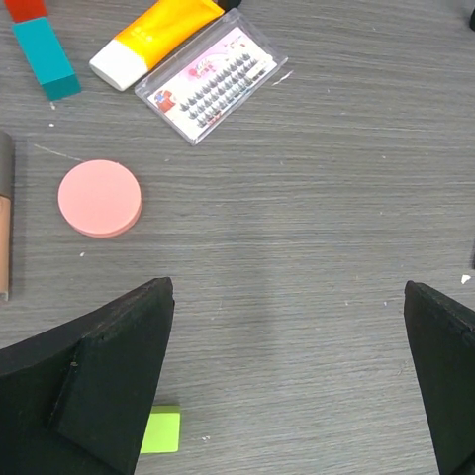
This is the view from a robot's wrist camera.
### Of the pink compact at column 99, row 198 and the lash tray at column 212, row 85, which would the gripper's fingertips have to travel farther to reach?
lash tray

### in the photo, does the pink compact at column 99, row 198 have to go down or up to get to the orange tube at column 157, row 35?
up

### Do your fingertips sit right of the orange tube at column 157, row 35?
Yes

